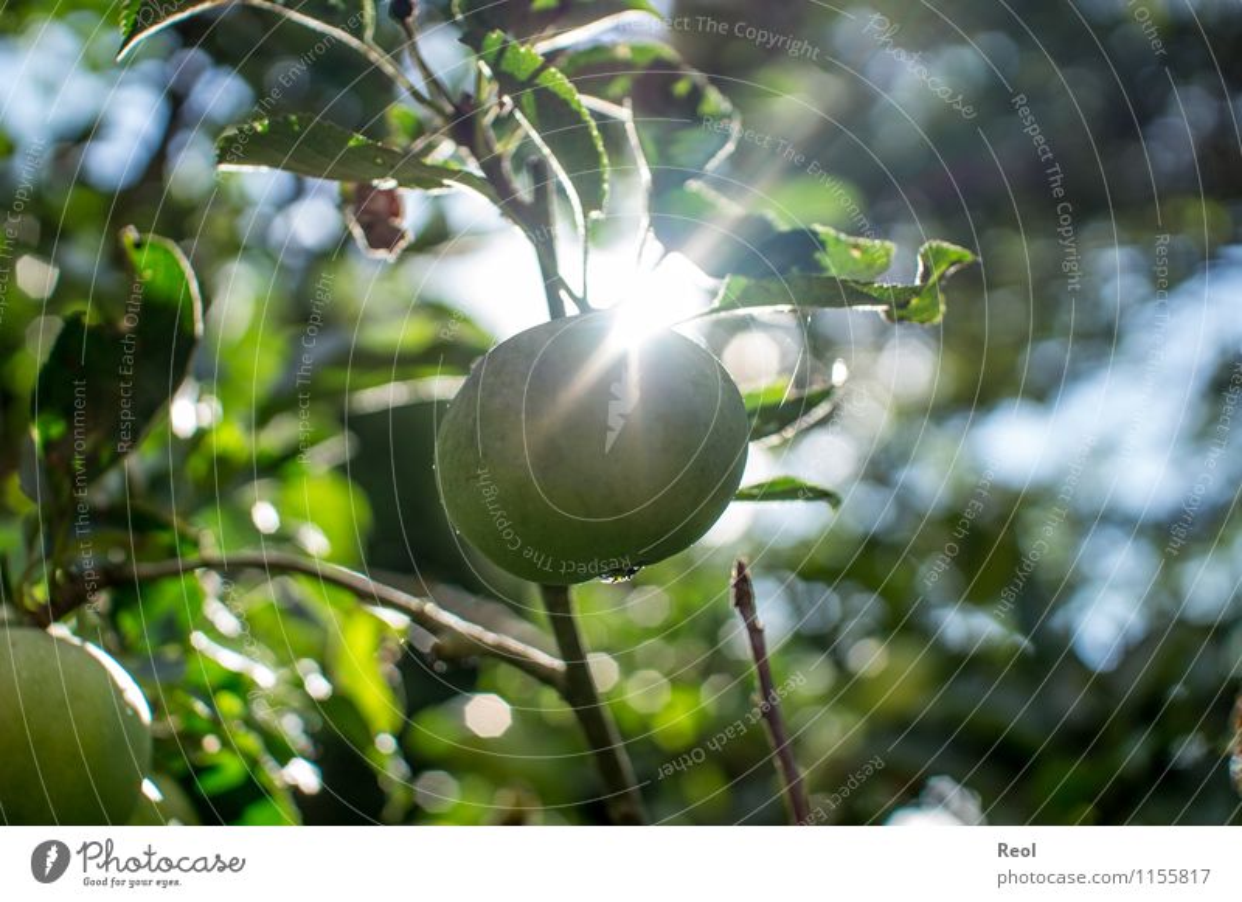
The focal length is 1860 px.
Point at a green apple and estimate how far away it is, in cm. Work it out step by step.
Pixel: (592, 451)
Endpoints: (440, 485), (744, 413)
Span in pixels = √((744 − 440)² + (485 − 413)²) = 312 px
Real span ≈ 6.4 cm
Depth = focal length × real span ÷ span in pixels = 1860 × 6.4 ÷ 312 = 38.2 cm
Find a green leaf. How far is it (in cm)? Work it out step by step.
Pixel: (331, 156)
Endpoints: (222, 137), (486, 183)
Span in pixels = √((486 − 222)² + (183 − 137)²) = 268 px
Real span ≈ 5.9 cm
Depth = focal length × real span ÷ span in pixels = 1860 × 5.9 ÷ 268 = 40.9 cm
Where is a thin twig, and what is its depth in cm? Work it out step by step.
Pixel: (360, 589)
Endpoints: (104, 570), (561, 663)
Span in pixels = √((561 − 104)² + (663 − 570)²) = 466 px
Real span ≈ 11.8 cm
Depth = focal length × real span ÷ span in pixels = 1860 × 11.8 ÷ 466 = 47.1 cm
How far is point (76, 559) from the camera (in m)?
0.51
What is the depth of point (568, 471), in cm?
38.0
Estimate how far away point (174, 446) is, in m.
0.63
